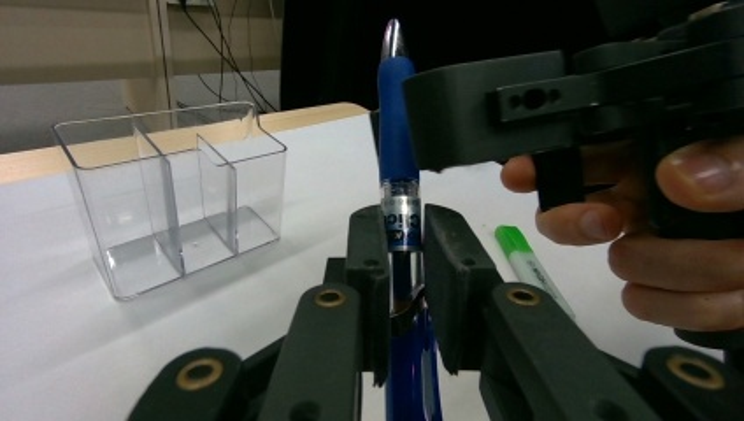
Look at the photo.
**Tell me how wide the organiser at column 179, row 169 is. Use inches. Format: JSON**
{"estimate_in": 4.9}

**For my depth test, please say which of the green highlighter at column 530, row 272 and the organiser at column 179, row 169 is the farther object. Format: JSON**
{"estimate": "green highlighter"}

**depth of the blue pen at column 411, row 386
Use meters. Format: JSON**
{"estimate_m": 0.085}

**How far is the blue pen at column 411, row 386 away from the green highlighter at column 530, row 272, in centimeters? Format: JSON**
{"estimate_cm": 27.6}

